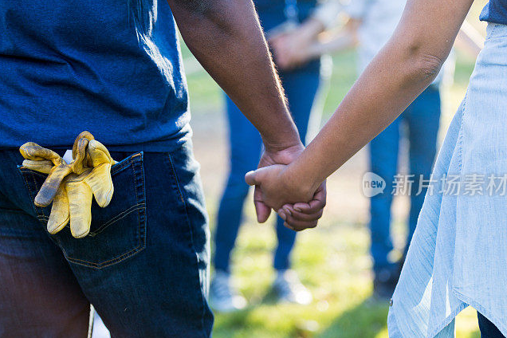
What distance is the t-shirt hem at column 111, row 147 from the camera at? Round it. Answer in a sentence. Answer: It's about 1.4 m away.
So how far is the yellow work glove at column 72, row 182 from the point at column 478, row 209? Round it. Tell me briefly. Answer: About 0.6 m.
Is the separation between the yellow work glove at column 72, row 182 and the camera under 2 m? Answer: Yes
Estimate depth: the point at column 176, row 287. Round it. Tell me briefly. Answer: Estimated at 1.5 m.
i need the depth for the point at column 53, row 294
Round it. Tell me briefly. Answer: 1.5 m.
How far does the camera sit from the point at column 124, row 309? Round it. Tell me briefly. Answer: 1.5 m from the camera.
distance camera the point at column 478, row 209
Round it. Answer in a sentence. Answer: That's 1.4 m.
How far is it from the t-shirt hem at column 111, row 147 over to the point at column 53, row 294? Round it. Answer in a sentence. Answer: The distance is about 0.3 m.
